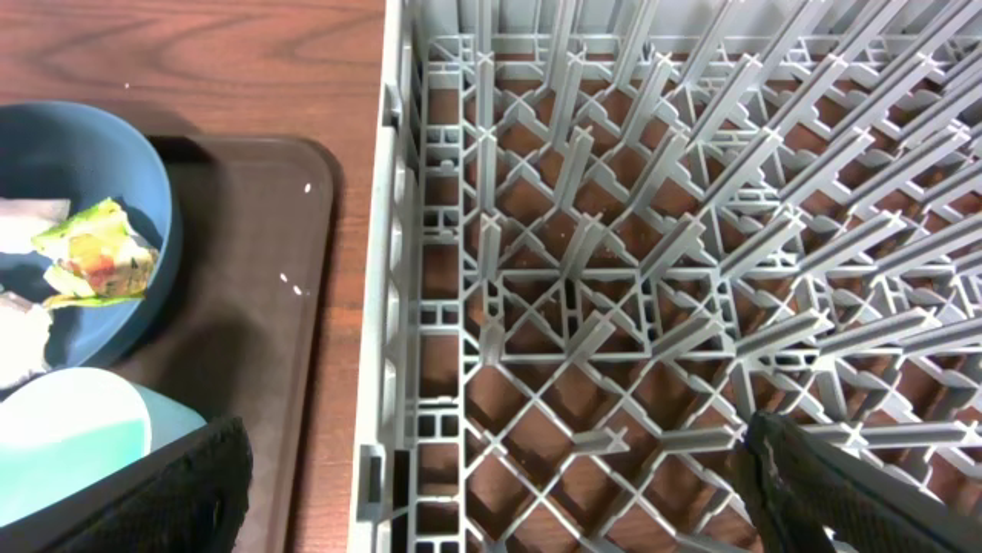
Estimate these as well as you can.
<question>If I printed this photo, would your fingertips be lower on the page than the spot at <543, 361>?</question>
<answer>Yes</answer>
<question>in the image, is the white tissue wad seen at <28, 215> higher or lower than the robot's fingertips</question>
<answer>Higher</answer>
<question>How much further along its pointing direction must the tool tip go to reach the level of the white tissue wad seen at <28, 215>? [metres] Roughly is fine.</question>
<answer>0.23</answer>
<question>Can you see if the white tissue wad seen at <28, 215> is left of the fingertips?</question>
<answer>Yes</answer>
